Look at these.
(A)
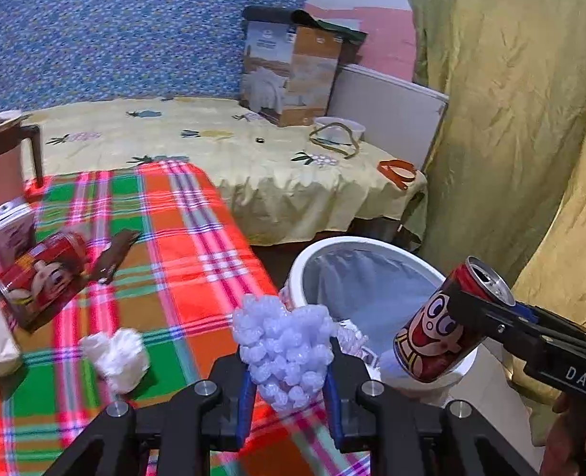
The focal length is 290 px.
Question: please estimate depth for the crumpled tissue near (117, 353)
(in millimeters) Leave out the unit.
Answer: 154

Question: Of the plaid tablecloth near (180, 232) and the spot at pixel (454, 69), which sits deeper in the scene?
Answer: spot at pixel (454, 69)

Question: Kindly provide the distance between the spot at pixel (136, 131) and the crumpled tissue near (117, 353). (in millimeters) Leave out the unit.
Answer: 922

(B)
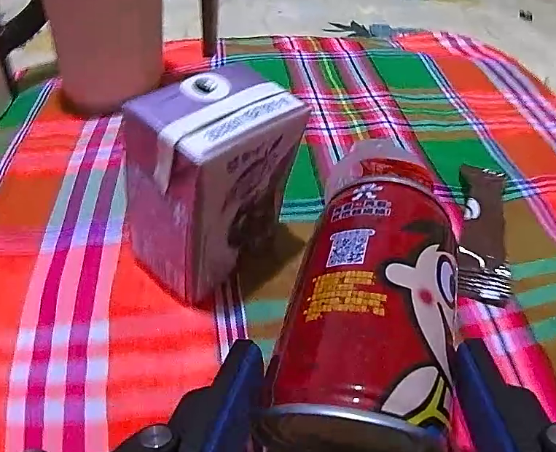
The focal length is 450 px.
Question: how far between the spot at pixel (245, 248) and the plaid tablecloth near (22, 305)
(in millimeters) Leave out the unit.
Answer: 99

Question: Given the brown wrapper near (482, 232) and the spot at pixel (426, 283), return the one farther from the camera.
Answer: brown wrapper near (482, 232)

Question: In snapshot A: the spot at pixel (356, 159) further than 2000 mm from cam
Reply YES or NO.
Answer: NO.

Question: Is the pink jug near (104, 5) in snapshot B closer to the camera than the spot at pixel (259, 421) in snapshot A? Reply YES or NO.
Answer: NO.

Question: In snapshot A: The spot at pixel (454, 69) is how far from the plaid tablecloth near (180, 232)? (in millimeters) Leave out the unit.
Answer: 1152

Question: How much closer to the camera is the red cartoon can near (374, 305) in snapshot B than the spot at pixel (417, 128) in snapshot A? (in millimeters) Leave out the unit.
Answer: 986

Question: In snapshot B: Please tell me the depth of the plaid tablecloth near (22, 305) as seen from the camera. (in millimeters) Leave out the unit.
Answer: 164

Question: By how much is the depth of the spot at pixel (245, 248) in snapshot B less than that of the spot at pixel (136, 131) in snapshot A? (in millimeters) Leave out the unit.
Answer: 688

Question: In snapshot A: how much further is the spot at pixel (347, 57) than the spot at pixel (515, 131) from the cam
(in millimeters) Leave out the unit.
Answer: 582

